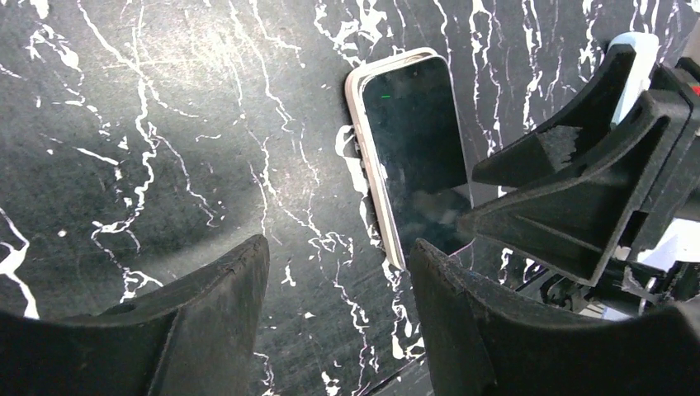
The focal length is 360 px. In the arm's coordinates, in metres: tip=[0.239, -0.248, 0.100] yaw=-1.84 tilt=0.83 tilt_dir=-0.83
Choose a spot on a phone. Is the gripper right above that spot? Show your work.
Phone: pixel (399, 95)
Spot straight below the gripper: (271, 206)
Error right in the image ≈ 0.086 m
Error up in the image ≈ 0.069 m
Image right, in the arm's axes = (cos(yaw), sin(yaw)) = (cos(-1.84), sin(-1.84)) = (-0.266, -0.964)
Image up, in the arm's axes = (-sin(yaw), cos(yaw)) = (0.964, -0.266)
Move = error right × image right + error up × image up = 0.086 × (-0.266, -0.964) + 0.069 × (0.964, -0.266) = (0.044, -0.101) m
Target = tip + move = (0.239, -0.248) + (0.044, -0.101) = (0.283, -0.349) m
Distance to move = √(0.044² + (-0.101)²) = 0.110 m
Lined up (within 0.02 m)? 0.110 ≥ 0.02, so no
